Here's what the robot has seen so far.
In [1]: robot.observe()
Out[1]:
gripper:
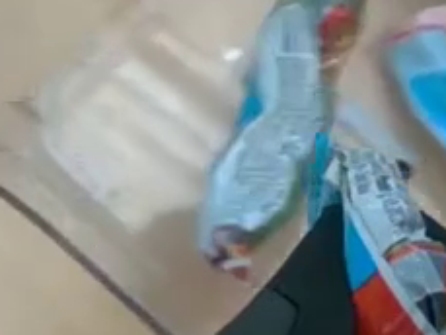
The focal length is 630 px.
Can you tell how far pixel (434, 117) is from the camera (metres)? 0.234
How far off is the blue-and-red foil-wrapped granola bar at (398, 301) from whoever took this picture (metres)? 0.079
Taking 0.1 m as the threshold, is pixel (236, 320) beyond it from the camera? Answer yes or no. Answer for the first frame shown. no
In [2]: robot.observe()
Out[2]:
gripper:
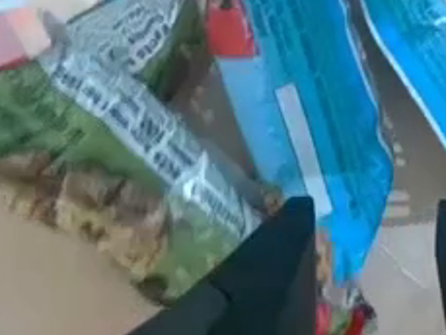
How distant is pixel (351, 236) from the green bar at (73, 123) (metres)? 0.073
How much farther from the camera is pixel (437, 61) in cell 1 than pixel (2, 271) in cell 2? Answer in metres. 0.039
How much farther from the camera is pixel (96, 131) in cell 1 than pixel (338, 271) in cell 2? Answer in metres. 0.087
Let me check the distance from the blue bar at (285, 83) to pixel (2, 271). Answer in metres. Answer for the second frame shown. 0.106
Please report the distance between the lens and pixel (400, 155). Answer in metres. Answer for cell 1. 0.253
